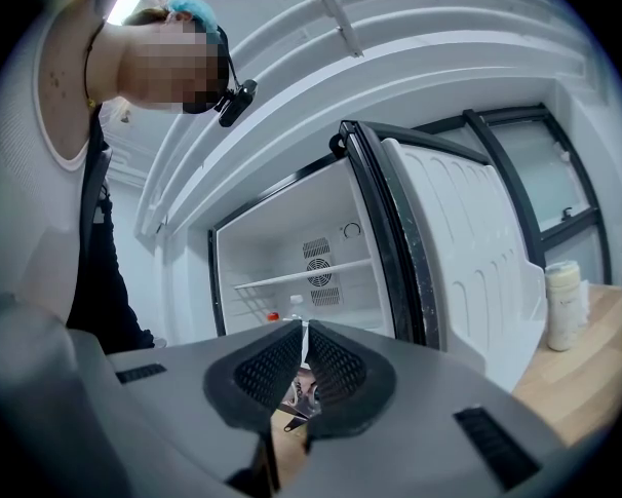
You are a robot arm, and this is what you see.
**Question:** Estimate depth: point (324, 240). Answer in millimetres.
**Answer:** 444 millimetres.

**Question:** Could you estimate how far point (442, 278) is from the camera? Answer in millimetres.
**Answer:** Approximately 125 millimetres.

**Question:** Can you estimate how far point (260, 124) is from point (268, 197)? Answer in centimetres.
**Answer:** ~88.2 centimetres

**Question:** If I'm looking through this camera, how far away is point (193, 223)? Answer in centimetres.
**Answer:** Looks like 136.9 centimetres.

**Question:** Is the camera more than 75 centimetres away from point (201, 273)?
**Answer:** yes

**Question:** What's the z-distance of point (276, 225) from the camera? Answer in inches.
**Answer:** 15.6 inches or so.

